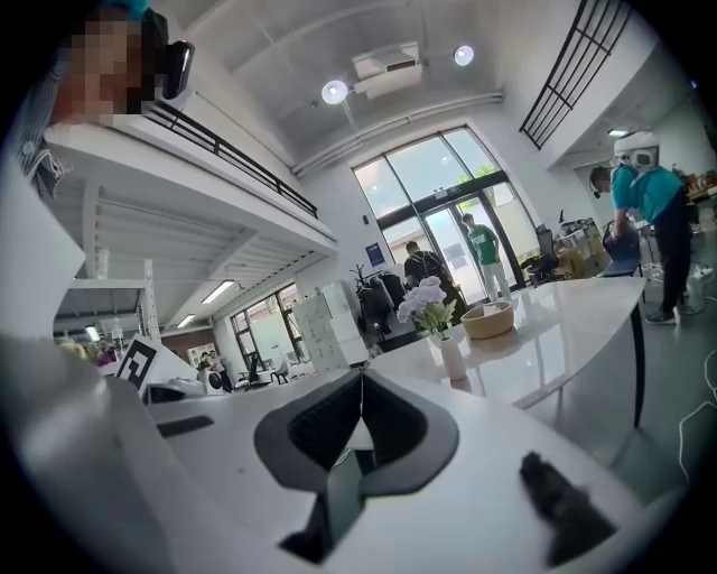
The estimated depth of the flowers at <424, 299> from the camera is 18.4 in.
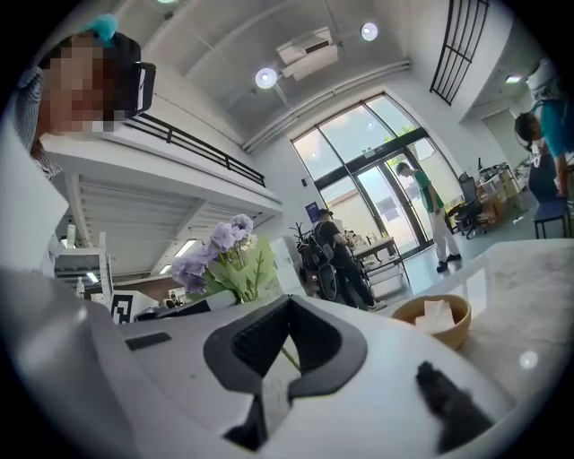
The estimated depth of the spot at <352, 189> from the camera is 130.1 in.
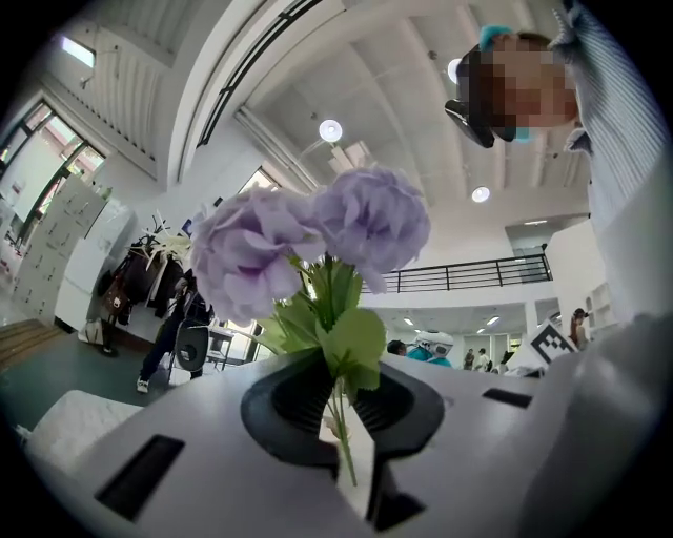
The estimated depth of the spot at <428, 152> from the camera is 155.1 in.
